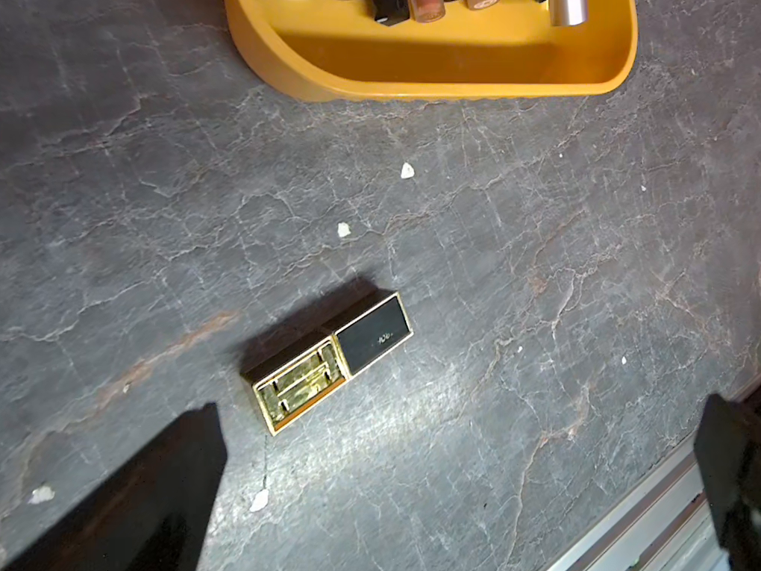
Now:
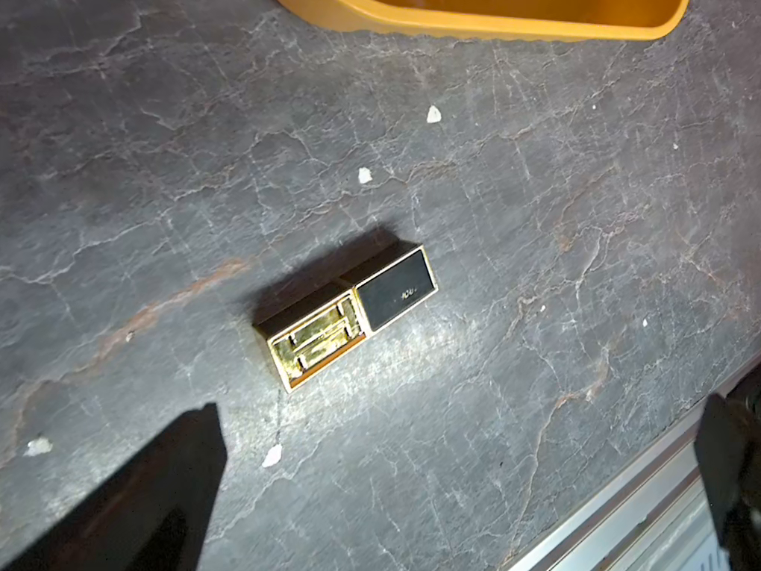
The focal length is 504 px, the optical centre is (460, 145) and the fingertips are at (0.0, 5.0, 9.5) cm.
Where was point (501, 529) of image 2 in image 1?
out of view
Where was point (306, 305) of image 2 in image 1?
[289, 352]
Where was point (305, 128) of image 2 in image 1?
[288, 189]
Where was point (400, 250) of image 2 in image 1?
[377, 297]
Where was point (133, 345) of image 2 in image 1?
[129, 396]
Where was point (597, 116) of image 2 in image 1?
[564, 163]
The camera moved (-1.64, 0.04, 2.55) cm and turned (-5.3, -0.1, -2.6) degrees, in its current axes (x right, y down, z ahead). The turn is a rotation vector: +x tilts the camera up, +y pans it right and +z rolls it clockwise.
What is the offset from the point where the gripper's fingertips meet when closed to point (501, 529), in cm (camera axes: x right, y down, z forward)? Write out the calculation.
Same point in image 1: out of view, so can't triangulate
Depth ≈ 27.7 cm
Right of the camera ≈ 2.3 cm
Down from the camera ≈ 19.8 cm
From the fingertips = (right, down, depth) - fingertips = (2.3, 19.8, 27.7) - (0.0, 5.0, 9.5) = (2.3, 14.8, 18.2) cm
Would the fingertips close on that exact spot? no
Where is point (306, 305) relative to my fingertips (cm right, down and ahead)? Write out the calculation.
Same point in image 1: (289, 352)
Lens distortion: small
Without the rotation = (289, 352) rotated by (5.3, 0.1, 2.6) degrees = (288, 292)
Disparity in x = 288 - 306 = -18 px
Pixels from centre = 288 - 460 = -172 px
Depth = (focal length * move right - pixels from centre * move ahead) / disparity = (504 * (-1.64) - (-172) * 2.55) / (-18) = (-826.56 - (-438.6)) / (-18) = -387.96 / (-18) = 21.6 cm
Right of the camera ≈ -6.6 cm
Down from the camera ≈ 6.4 cm
From the fingertips = (right, down, depth) - fingertips = (-6.6, 6.4, 21.6) - (0.0, 5.0, 9.5) = (-6.6, 1.4, 12.1) cm
Would the fingertips close on that exact spot? no
